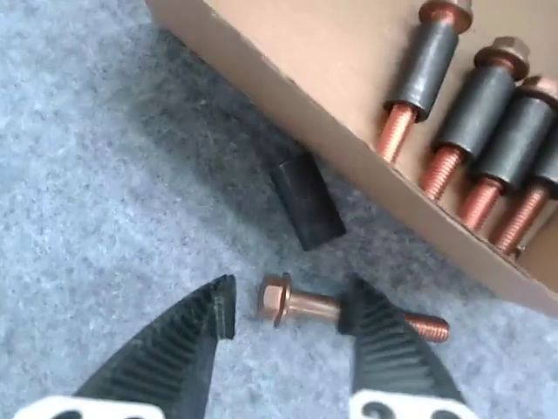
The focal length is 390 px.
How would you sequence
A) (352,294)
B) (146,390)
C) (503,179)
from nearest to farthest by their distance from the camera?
1. (146,390)
2. (352,294)
3. (503,179)

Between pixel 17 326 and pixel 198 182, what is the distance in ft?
0.295

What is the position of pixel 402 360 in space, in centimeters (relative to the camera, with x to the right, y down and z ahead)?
(2.9, 3.5, 8.9)

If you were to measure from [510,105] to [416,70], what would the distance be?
39 mm

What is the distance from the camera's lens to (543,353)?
16.3cm

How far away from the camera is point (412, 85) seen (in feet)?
0.495

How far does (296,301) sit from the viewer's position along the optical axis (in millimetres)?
148

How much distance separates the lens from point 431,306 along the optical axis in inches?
6.39

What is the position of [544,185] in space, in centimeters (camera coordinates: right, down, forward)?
(10.3, -0.7, 15.1)

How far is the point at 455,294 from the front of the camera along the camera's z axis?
16.3 centimetres

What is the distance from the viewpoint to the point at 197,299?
111mm

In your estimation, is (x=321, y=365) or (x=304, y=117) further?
(x=321, y=365)

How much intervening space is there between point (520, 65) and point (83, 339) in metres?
0.198

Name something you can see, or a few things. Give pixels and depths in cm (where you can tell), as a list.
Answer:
- short black sleeve [305, 202]: 15.4 cm
- cardboard box [288, 78]
- loose copper bolt [302, 305]: 14.8 cm

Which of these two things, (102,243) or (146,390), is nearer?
(146,390)

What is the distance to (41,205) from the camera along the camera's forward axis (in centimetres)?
16.1

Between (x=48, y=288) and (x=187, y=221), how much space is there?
0.060m

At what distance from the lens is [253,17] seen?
16.2cm
